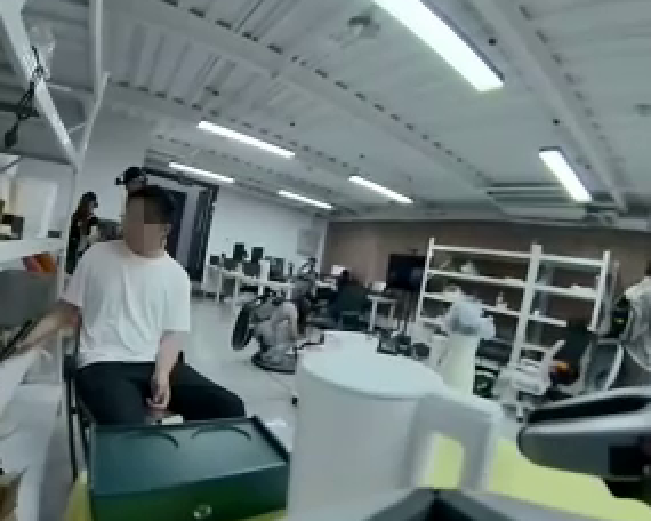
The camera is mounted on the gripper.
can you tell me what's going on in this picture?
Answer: a man in a white t-shirt sits by a green box in a big workshop or office space, with a white container with a handle up close and shelves and desks further back.
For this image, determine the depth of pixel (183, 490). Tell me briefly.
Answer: Close to 0.34 meters.
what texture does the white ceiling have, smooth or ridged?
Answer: ridged
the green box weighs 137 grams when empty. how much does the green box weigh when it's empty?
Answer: 137 grams
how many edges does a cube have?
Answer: a cube has 12 edges.
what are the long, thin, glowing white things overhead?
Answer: ceiling lights
